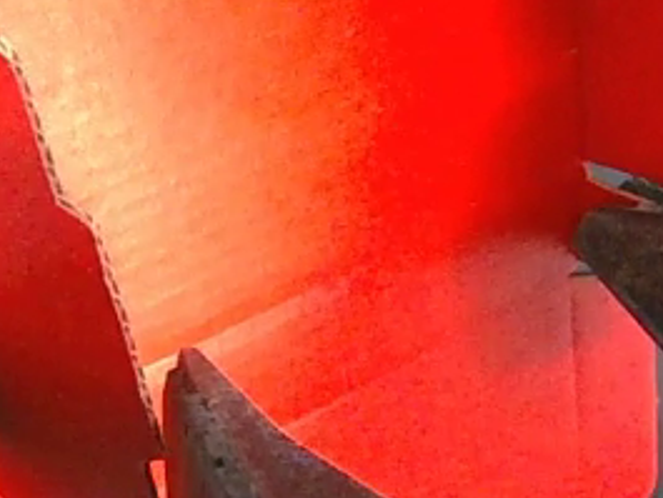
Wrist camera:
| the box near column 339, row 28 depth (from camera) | 16.9 centimeters |
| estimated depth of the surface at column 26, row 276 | 11.8 centimeters |
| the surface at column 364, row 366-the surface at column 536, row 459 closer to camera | The surface at column 364, row 366 |
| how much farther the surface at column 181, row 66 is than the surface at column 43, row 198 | 4.8 centimeters |
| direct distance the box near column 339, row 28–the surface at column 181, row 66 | 2.7 centimeters |
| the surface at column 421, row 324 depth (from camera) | 20.1 centimeters |
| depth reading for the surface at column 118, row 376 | 11.8 centimeters |
